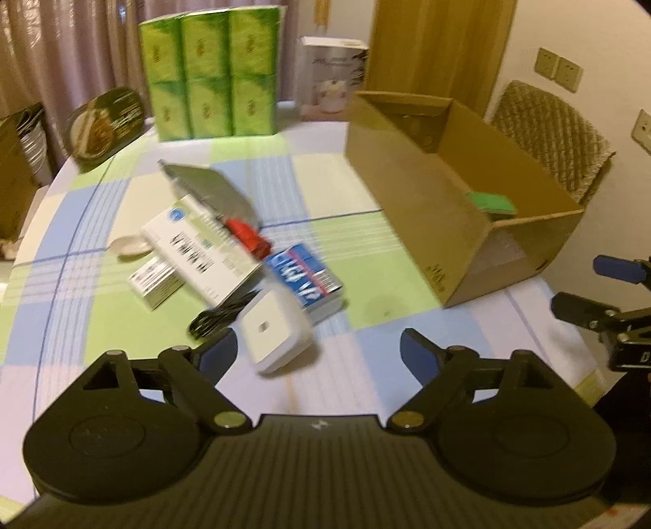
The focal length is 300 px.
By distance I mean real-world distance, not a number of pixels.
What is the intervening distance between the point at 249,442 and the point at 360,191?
0.442m

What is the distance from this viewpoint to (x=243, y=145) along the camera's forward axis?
0.533 meters

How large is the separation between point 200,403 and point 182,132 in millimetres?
595

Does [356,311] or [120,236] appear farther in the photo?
[120,236]

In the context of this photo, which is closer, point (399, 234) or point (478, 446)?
point (478, 446)

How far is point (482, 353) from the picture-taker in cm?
28.9

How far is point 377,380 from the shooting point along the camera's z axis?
26.5 cm

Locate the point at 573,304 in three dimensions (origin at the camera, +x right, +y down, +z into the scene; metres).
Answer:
(0.163, 0.029, 0.143)

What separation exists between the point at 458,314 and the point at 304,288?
182mm

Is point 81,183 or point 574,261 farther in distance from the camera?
point 574,261

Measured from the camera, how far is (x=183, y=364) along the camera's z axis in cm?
8.4

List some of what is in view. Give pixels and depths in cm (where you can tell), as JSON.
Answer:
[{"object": "black cable", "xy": [220, 315]}, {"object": "silver pouch", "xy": [208, 187], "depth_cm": 34.5}, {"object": "blue-labelled pack", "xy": [305, 281], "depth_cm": 30.0}]

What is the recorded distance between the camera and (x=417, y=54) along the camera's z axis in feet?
2.206

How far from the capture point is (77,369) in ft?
0.749

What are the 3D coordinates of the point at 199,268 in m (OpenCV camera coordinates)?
(-0.121, 0.009, 0.290)

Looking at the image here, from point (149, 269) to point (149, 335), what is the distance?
0.073 metres

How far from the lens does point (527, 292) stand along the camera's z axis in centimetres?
35.2

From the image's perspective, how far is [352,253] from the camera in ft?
1.232
